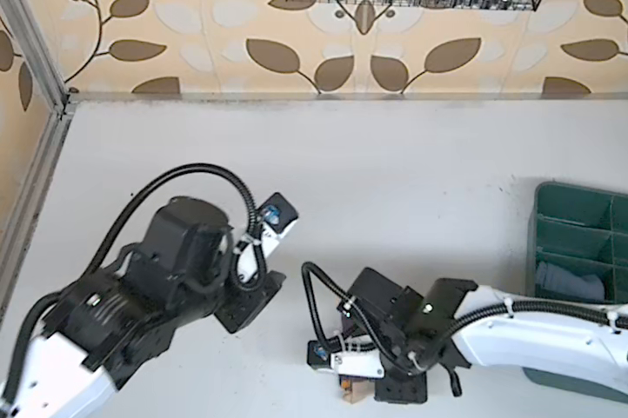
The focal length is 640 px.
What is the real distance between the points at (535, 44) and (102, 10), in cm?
77.7
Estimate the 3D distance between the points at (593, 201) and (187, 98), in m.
0.748
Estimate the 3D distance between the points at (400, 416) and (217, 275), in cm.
32.3
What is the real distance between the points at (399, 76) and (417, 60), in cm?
5.2
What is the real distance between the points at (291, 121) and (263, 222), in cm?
60.2
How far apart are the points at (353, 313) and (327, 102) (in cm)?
61.1
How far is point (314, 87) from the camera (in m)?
1.248
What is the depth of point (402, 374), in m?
0.734
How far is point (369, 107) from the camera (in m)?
1.221
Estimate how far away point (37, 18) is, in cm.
113.2
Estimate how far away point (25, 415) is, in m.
0.453
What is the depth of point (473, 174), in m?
1.109
